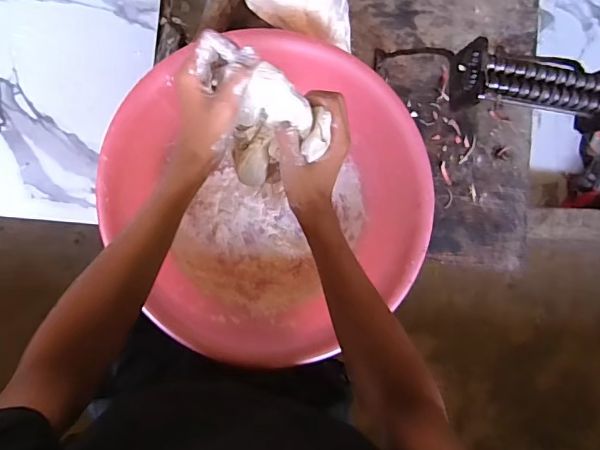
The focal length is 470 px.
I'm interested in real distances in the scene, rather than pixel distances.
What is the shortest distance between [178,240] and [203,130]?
0.278 m

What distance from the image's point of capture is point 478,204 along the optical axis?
76.5cm

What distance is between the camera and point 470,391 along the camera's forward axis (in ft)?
5.410

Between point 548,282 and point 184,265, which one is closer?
point 184,265

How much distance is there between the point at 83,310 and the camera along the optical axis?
15.30 inches

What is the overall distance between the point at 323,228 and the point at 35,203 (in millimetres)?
407

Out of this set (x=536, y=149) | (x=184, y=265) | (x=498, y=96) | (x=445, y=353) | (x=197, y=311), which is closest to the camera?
(x=498, y=96)

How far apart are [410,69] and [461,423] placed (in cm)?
133.7

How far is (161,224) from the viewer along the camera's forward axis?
1.427ft

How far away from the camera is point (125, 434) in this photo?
0.335 meters

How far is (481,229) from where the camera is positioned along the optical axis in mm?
762

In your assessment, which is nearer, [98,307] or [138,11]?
[98,307]

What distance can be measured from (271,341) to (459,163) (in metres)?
0.421

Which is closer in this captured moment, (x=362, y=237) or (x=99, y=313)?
(x=99, y=313)

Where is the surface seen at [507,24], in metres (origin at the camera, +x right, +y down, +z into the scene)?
(0.346, -0.334, 0.795)

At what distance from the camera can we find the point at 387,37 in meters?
0.755

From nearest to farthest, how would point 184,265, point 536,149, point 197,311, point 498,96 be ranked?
point 498,96 < point 197,311 < point 184,265 < point 536,149

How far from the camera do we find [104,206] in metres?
0.540

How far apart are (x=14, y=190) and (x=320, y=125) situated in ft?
1.457

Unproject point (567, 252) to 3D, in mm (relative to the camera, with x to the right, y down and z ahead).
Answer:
(1016, 104, 1823)

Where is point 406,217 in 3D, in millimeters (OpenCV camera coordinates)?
(143, -10, 633)

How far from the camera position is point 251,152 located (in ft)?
1.650

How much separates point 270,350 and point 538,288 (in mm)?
1501
